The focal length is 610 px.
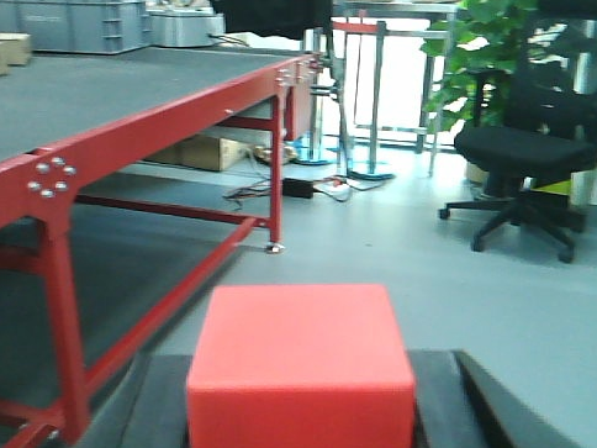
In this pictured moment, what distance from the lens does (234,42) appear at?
2.98 m

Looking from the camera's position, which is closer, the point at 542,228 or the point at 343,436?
the point at 343,436

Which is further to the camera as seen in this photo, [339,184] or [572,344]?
[339,184]

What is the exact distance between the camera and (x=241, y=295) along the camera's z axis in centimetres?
10.5

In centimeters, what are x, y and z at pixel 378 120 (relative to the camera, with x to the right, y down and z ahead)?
(46.9, -61.2, 357.0)

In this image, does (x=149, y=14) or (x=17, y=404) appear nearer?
(x=17, y=404)

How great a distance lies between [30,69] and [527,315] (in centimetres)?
190.2

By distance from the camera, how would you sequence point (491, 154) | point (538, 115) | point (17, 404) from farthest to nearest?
1. point (538, 115)
2. point (491, 154)
3. point (17, 404)

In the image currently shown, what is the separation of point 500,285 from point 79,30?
1936mm

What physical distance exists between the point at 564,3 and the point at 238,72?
1.54 metres

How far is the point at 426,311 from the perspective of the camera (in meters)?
2.13

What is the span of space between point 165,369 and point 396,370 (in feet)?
0.14

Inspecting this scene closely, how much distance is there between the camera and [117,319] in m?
2.05

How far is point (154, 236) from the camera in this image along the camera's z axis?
8.810 feet

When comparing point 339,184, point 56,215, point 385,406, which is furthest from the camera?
point 339,184

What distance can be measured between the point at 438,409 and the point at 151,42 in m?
2.90

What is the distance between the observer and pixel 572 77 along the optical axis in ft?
8.91

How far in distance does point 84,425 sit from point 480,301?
1.42 meters

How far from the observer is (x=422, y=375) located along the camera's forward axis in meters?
0.11

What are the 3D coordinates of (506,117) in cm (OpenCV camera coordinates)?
(99.1, -50.7, 290.8)

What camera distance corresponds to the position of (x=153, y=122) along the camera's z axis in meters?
1.47

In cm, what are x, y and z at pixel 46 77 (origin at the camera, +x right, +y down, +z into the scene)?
(-79.2, -46.2, 190.8)

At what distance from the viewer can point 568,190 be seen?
294.7cm
